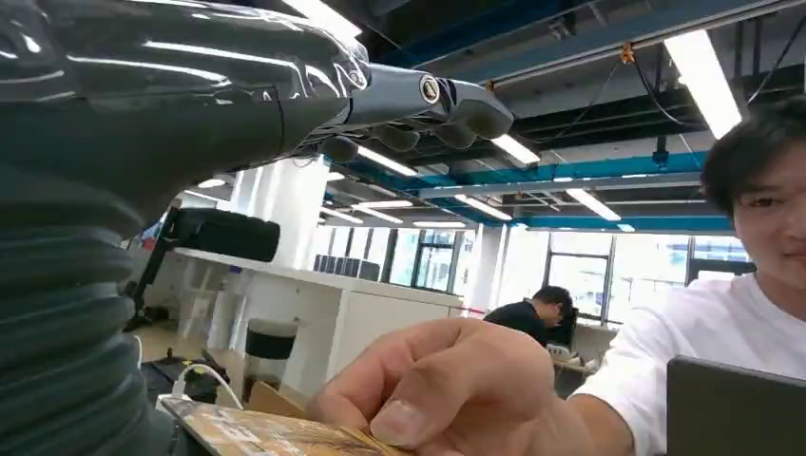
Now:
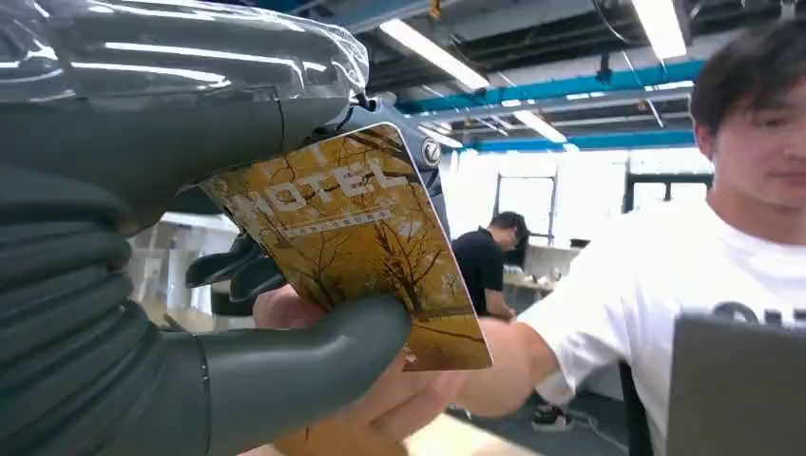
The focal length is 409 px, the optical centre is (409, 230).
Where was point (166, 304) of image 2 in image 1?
[207, 342]
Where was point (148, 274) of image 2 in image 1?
[195, 313]
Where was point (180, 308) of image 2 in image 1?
[218, 347]
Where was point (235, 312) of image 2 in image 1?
[268, 355]
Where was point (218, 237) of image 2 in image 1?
[262, 283]
